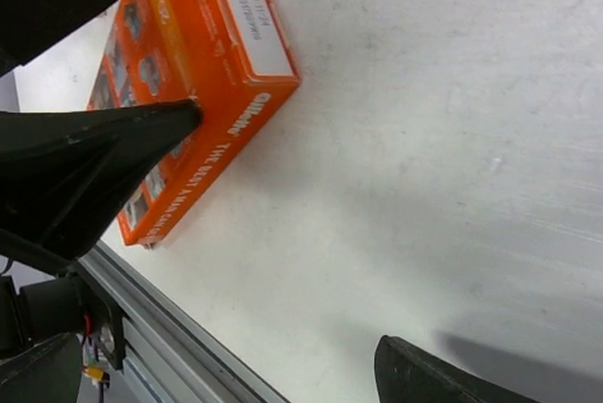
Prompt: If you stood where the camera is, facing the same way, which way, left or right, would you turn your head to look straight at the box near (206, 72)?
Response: Left

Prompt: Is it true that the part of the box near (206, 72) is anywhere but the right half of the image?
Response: Yes

